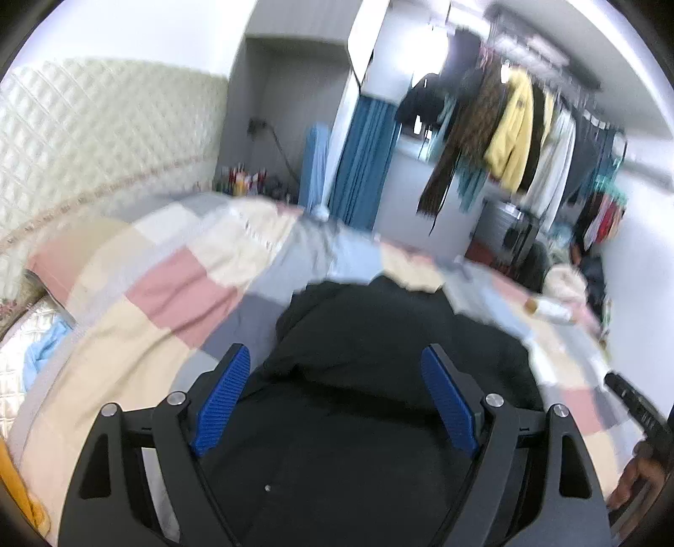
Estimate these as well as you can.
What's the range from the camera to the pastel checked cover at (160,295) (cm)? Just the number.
37.3

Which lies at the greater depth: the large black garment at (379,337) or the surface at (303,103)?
surface at (303,103)

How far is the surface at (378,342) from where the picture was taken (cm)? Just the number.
30.9

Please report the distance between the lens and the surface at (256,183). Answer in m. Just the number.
1.181

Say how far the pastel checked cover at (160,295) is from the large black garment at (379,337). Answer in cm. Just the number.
36.1

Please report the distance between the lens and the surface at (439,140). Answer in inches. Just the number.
53.1

